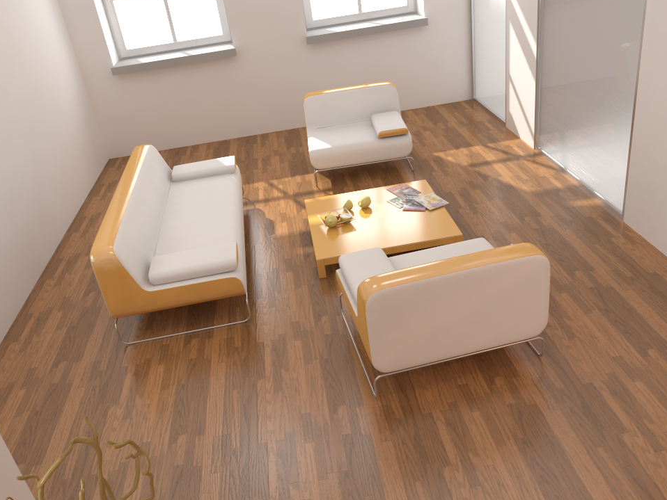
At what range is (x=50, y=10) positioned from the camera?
5.97 m

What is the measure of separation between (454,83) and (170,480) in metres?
5.67

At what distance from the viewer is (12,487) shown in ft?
5.74

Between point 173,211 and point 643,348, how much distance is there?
10.5 ft

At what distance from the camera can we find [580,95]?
4664mm

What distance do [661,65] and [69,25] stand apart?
5.55 metres

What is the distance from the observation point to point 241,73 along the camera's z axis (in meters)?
6.80

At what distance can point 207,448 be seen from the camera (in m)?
2.96

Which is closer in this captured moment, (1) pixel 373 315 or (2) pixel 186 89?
(1) pixel 373 315

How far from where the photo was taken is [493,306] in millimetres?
2948

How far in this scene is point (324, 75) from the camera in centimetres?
692

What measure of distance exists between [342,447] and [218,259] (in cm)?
142

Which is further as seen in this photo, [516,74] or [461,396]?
[516,74]

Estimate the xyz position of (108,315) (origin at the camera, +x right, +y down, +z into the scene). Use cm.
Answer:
(-150, 44, 412)

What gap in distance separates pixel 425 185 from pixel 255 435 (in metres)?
2.64

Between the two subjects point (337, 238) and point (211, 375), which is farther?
point (337, 238)

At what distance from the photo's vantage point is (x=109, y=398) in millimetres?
3374

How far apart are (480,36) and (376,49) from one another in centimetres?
112

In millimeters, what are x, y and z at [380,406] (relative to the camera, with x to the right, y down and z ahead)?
(232, 774, 3059)

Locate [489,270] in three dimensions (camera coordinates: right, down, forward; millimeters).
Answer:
(717, 96, 2849)

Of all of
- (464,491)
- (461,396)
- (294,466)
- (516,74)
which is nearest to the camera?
(464,491)

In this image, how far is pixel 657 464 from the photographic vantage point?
2.56 meters

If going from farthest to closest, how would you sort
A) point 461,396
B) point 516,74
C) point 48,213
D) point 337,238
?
point 516,74 → point 48,213 → point 337,238 → point 461,396
